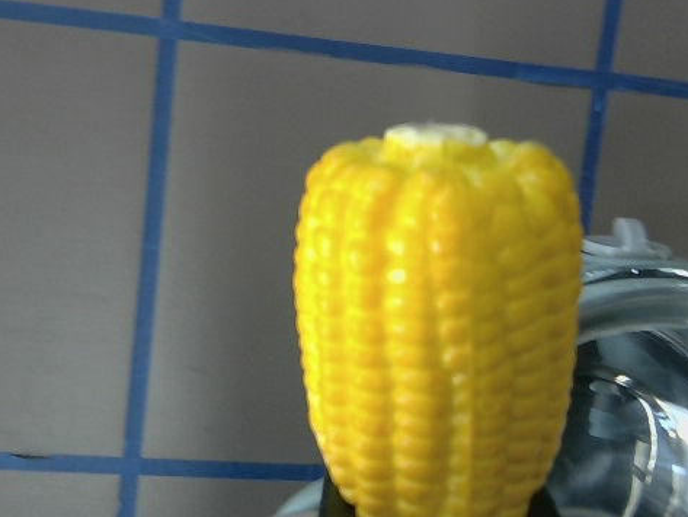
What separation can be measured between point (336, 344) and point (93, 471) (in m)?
0.316

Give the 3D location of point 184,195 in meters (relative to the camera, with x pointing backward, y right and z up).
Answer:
(-0.367, -0.086, 0.034)

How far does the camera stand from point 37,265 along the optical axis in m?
0.366

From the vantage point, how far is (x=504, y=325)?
4.12 inches

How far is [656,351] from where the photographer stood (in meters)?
0.296

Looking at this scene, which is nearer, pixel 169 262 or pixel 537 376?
pixel 537 376

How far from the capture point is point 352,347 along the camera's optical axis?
0.360 ft

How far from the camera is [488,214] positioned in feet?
0.330

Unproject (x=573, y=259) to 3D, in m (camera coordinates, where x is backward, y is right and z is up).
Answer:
(-0.109, 0.038, 0.000)

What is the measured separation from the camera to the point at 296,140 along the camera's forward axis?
36.8cm

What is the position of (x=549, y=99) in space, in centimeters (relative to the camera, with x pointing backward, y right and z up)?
(-37.3, 11.6, 9.0)

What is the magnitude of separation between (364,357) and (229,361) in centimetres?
27.9

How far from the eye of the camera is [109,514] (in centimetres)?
38.2

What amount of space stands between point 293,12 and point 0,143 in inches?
6.63

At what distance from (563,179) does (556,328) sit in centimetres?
2.5

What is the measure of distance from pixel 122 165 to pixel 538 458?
301mm

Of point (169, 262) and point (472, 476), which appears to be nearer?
point (472, 476)

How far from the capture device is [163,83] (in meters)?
0.361

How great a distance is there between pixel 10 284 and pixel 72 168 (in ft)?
0.229

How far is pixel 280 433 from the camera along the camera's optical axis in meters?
0.383

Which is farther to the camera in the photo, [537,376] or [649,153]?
[649,153]
